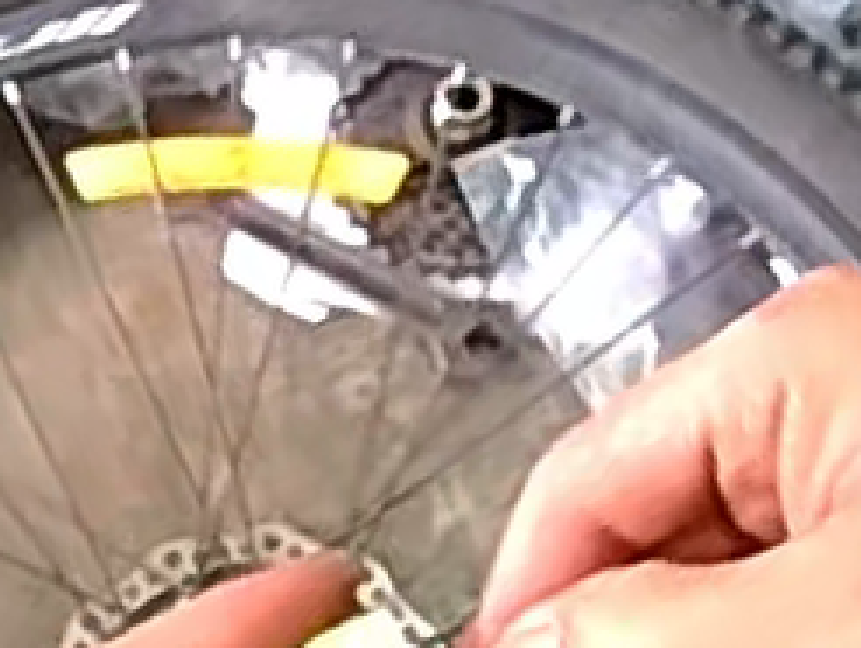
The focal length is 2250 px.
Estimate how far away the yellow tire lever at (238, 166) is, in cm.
88.2
